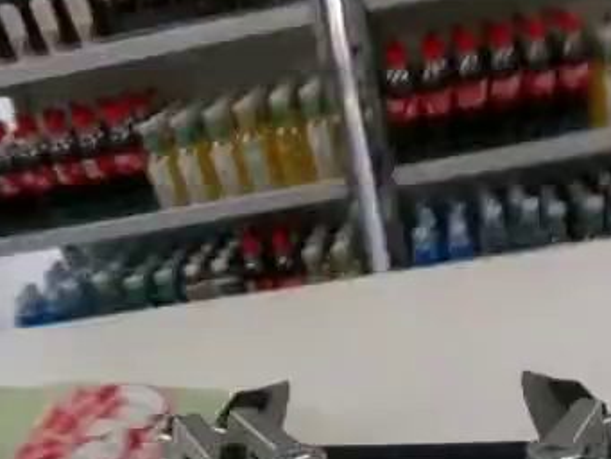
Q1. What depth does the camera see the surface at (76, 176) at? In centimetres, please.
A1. Approximately 141.2 centimetres.

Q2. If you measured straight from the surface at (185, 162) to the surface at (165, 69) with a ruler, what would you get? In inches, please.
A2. Approximately 14.3 inches.

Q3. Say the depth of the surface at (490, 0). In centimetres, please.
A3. Approximately 140.9 centimetres.

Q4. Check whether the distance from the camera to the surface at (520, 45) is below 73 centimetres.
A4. No.

